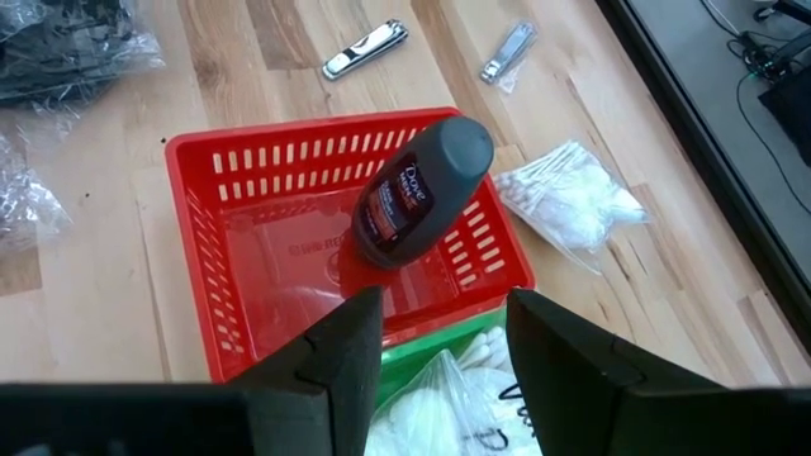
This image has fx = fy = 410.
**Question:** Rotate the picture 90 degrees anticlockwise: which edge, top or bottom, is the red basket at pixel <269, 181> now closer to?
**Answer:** Bottom

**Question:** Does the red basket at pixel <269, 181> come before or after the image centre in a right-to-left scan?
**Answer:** After

